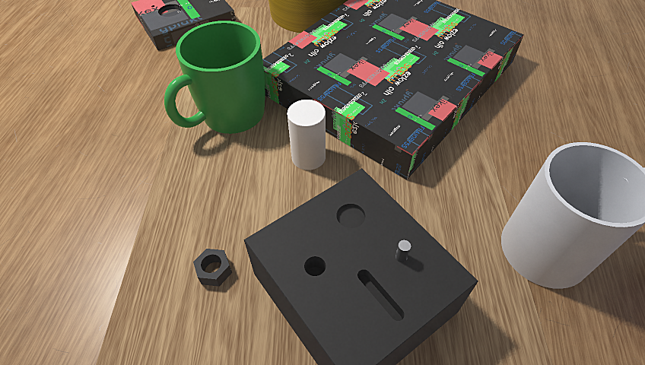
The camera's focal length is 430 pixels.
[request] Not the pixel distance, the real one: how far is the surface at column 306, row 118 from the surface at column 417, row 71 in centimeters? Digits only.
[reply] 14.5
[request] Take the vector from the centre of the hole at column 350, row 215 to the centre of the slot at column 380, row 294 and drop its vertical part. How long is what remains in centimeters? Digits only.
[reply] 6.3
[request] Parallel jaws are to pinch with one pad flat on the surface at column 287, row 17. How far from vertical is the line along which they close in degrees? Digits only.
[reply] 88
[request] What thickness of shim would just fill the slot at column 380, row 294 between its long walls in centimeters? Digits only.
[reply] 0.9
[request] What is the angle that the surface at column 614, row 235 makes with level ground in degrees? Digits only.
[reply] 90
